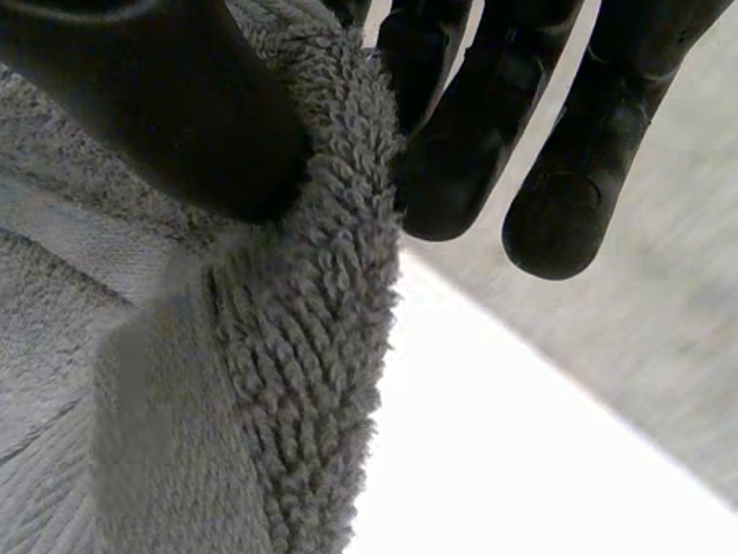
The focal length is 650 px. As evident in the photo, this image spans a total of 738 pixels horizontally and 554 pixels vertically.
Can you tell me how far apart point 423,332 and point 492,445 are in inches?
5.52

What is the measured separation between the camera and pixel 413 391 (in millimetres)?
577

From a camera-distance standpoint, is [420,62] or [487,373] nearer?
[420,62]

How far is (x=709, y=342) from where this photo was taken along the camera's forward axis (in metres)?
0.627

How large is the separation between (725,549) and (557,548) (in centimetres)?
21.2

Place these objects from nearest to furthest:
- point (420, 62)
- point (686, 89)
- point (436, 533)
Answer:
point (420, 62) < point (436, 533) < point (686, 89)

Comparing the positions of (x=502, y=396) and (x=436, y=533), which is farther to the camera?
(x=502, y=396)

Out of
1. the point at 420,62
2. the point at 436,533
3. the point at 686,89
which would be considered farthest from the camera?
the point at 686,89

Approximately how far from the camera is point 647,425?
2.213 ft

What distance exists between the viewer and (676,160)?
0.603m

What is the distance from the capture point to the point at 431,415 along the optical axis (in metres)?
0.559

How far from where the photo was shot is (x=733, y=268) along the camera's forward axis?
601 mm

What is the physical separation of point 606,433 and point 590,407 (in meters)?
0.035

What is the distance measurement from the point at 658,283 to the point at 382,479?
348 mm

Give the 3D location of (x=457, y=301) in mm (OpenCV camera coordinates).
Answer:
(99, 28, 728)

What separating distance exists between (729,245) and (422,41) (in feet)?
1.821

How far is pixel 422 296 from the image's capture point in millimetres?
705

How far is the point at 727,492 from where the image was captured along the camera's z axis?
0.650m

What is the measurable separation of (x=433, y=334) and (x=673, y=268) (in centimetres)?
24.0

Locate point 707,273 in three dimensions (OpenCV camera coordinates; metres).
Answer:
(0.319, -0.003, 0.613)

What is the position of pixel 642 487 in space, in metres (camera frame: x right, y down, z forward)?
(0.254, 0.196, 0.602)

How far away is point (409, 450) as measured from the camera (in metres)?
0.513

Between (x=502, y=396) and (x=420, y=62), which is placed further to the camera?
(x=502, y=396)
